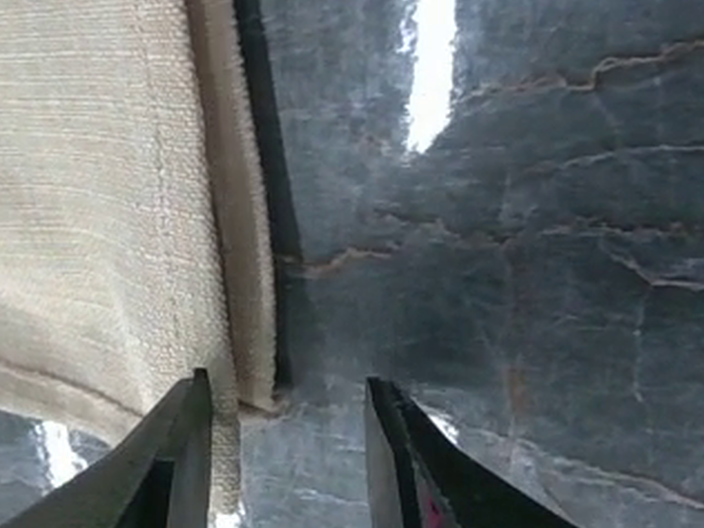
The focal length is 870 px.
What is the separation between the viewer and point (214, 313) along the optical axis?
0.503ft

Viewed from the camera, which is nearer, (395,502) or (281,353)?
(395,502)

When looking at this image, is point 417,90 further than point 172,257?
No

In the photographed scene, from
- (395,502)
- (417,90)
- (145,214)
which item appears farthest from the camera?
(145,214)

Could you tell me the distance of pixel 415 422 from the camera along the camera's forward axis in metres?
0.119

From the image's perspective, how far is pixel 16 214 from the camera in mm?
170

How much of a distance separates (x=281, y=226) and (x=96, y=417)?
6.9 centimetres

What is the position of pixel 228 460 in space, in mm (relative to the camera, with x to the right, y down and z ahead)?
(-24, 38, 167)

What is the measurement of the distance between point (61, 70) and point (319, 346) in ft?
0.220

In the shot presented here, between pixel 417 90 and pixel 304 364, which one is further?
pixel 304 364

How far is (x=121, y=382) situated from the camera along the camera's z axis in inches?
7.03

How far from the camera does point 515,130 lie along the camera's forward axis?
0.412ft

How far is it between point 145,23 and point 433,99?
0.047m

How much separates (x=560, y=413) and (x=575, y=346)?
14 millimetres

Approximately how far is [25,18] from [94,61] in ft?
0.052

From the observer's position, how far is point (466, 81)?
0.411 feet

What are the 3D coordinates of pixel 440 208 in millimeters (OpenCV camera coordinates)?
(13, -9, 136)

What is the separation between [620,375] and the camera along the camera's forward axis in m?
0.136

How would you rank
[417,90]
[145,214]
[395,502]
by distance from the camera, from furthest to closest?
[145,214] > [417,90] > [395,502]

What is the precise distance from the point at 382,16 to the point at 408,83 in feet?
0.034

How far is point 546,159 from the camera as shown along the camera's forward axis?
0.412 ft

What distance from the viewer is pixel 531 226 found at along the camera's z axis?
0.131 meters

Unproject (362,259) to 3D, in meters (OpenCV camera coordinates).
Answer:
(0.002, -0.001, 0.147)
